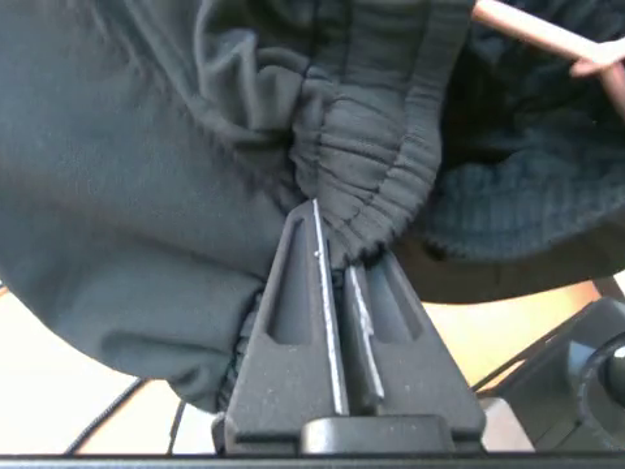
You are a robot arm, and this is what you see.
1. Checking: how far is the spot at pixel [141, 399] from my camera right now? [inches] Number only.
41.5
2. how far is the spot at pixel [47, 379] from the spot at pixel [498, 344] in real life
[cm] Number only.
123.6
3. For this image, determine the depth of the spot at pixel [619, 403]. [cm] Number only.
47.6
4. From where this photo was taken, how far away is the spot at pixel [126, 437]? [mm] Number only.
1030
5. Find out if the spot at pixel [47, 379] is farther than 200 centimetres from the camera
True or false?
false
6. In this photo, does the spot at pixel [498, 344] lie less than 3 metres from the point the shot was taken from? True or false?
true
